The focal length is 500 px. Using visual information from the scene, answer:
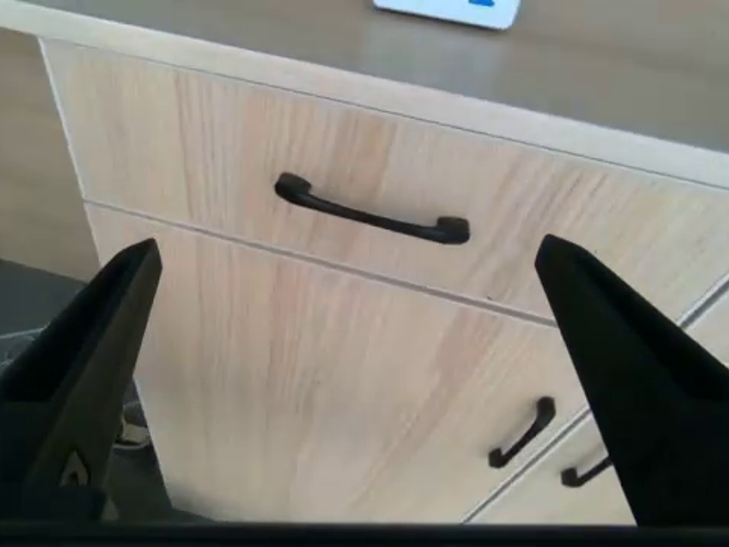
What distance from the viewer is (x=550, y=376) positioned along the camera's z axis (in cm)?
46.7

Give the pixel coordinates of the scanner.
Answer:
[448,11]

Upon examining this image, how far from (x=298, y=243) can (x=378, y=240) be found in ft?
0.209

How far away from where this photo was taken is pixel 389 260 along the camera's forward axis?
0.387 meters

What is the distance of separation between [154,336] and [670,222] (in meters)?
0.463

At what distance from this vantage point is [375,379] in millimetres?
512

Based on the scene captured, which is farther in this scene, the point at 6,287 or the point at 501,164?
the point at 6,287

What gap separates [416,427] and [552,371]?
17.3cm

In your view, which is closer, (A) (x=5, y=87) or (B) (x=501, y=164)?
(B) (x=501, y=164)

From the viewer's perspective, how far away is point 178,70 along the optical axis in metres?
0.286

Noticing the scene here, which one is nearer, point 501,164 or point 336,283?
point 501,164

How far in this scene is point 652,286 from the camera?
37.6cm

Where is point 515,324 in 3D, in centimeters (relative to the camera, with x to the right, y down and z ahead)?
(12.5, 4.3, 42.7)

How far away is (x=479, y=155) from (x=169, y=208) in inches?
9.18

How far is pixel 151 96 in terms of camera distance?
30.1 cm

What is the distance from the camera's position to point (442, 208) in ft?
1.126

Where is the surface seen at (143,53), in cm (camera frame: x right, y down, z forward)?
(-13.1, -13.0, 28.2)

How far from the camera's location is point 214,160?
33.4cm
